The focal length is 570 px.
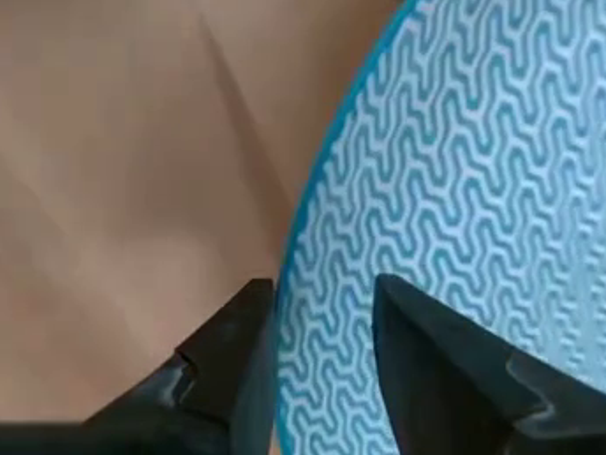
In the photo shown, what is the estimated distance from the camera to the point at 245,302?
9.3 cm

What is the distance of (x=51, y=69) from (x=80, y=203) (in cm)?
2.7

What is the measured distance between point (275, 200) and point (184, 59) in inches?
1.53

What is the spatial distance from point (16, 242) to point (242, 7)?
0.065m

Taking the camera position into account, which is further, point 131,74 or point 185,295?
point 185,295

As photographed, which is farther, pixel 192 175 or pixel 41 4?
pixel 192 175

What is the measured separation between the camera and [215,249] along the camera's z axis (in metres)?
0.132

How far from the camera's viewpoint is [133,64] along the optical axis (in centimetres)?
10.7

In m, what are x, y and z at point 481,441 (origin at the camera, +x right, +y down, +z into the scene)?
(0.019, 0.023, 0.064)

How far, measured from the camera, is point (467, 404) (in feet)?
0.220

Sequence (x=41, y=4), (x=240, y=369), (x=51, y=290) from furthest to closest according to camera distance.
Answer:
(x=51, y=290) → (x=41, y=4) → (x=240, y=369)

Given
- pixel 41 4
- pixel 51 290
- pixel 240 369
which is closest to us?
pixel 240 369

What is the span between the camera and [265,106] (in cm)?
12.3

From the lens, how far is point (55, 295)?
0.119m

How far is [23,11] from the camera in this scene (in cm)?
9.5

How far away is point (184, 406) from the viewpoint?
0.062 m

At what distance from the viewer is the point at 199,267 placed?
0.132 meters

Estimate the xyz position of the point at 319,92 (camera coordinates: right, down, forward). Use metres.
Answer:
(0.004, -0.030, 0.128)

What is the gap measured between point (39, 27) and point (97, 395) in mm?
84

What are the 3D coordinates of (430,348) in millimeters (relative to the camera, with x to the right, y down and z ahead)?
(17, 16, 78)

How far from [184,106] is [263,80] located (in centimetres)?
1.8

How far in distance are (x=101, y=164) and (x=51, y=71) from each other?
2.0 centimetres

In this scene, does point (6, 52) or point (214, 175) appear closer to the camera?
point (6, 52)
